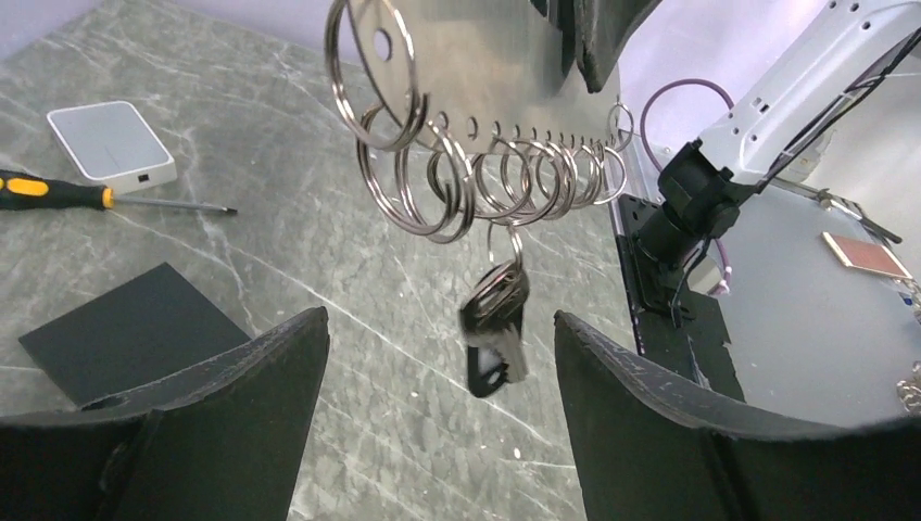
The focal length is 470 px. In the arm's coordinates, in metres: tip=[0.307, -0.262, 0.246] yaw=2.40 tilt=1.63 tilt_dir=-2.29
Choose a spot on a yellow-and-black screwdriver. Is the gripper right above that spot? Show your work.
Yellow-and-black screwdriver: at (29, 192)
Where the gripper would land: (440, 318)
Offset right in the picture: about -0.298 m
Offset up in the picture: about 0.200 m
Picture right, in the arm's axes = (cos(yaw), sin(yaw)) = (cos(2.40), sin(2.40)) = (-0.737, 0.675)
Picture up, in the arm's axes = (-sin(yaw), cos(yaw)) = (-0.675, -0.737)
Move = offset right * picture right + offset up * picture up = -0.298 * (-0.737, 0.675) + 0.200 * (-0.675, -0.737) = (0.085, -0.349) m
Target = tip + move = (0.307, -0.262) + (0.085, -0.349) = (0.392, -0.611) m
Length of the move = sqrt(0.085^2 + (-0.349)^2) = 0.359 m
Lined up (within 0.02 m)? 0.359 >= 0.02, so no
